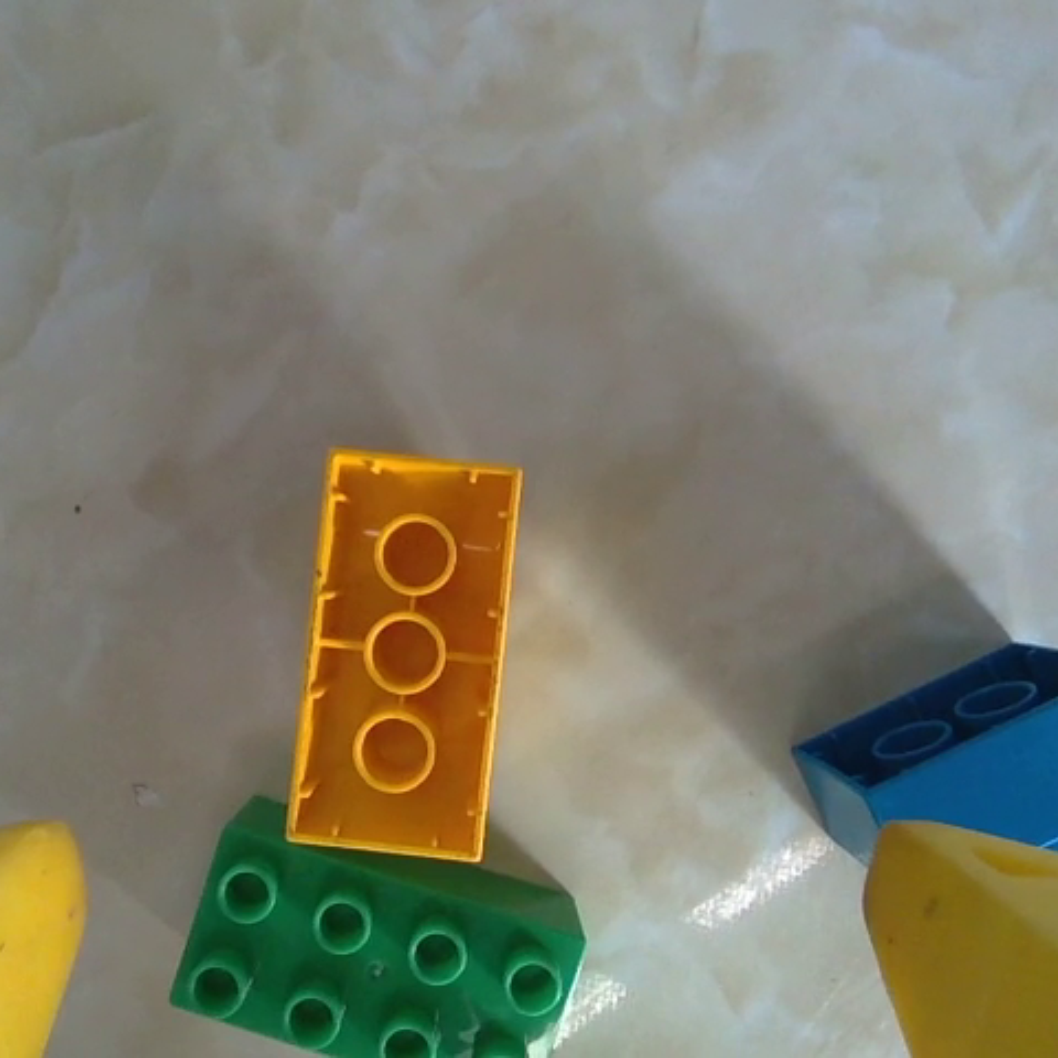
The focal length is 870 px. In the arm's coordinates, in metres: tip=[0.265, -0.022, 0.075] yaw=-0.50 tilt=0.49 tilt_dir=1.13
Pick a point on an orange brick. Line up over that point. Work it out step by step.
Orange brick: at (408, 649)
Where the gripper would land: (485, 769)
Offset right in the image ~ -0.012 m
Offset up in the image ~ 0.018 m
Image right, in the arm's axes = (cos(yaw), sin(yaw)) = (cos(-0.50), sin(-0.50)) = (0.878, -0.479)
Image up, in the arm's axes = (-sin(yaw), cos(yaw)) = (0.479, 0.878)
Move = offset right * image right + offset up * image up = -0.012 * (0.878, -0.479) + 0.018 * (0.479, 0.878) = (-0.002, 0.022) m
New position = tip + move = (0.265, -0.022) + (-0.002, 0.022) = (0.263, 0.000) m
Length of the move = sqrt((-0.002)**2 + 0.022**2) = 0.022 m
Lined up already (within 0.02 m)? 0.022 >= 0.02, so no
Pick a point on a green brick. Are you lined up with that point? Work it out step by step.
Green brick: at (373, 955)
Where the gripper would land: (485, 769)
Offset right in the image ~ -0.019 m
Offset up in the image ~ -0.031 m
Image right, in the arm's axes = (cos(yaw), sin(yaw)) = (cos(-0.50), sin(-0.50)) = (0.878, -0.479)
Image up, in the arm's axes = (-sin(yaw), cos(yaw)) = (0.479, 0.878)
Move = offset right * image right + offset up * image up = -0.019 * (0.878, -0.479) + (-0.031) * (0.479, 0.878) = (-0.032, -0.018) m
New position = tip + move = (0.265, -0.022) + (-0.032, -0.018) = (0.233, -0.040) m
Length of the move = sqrt((-0.032)**2 + (-0.018)**2) = 0.037 m
Lined up (within 0.02 m)? 0.037 >= 0.02, so no
